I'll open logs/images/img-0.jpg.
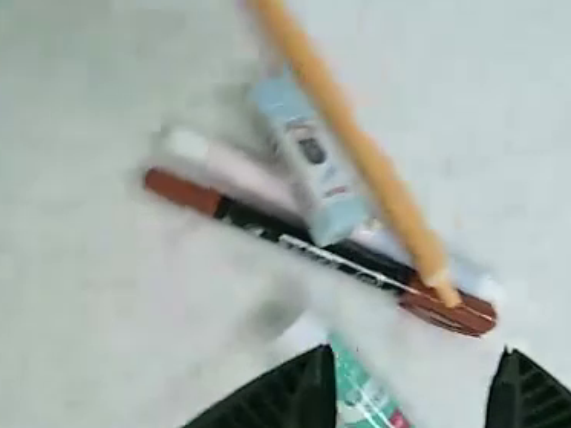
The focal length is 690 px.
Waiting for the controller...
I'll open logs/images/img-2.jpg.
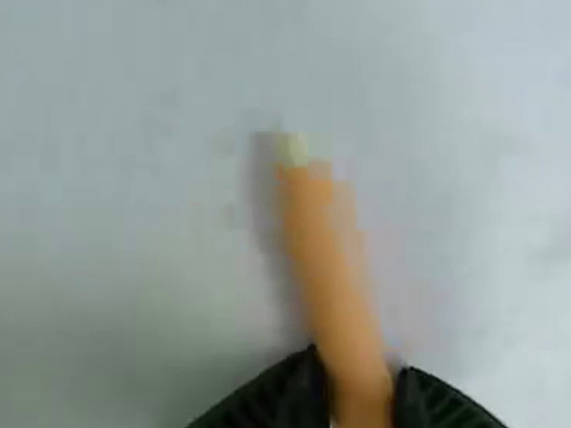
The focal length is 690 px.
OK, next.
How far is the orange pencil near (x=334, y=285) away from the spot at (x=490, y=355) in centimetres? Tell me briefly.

Measured point to point, the orange pencil near (x=334, y=285) and the spot at (x=490, y=355) are 3.2cm apart.

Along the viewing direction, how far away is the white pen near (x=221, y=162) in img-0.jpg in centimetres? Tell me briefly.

The white pen near (x=221, y=162) in img-0.jpg has a depth from the camera of 24.2cm.

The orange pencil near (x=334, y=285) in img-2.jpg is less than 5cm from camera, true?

nope

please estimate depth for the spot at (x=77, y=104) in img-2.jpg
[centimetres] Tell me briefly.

The camera sees the spot at (x=77, y=104) in img-2.jpg at a depth of 11.3cm.

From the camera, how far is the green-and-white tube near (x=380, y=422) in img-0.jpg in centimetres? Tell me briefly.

The green-and-white tube near (x=380, y=422) in img-0.jpg has a depth from the camera of 23.7cm.

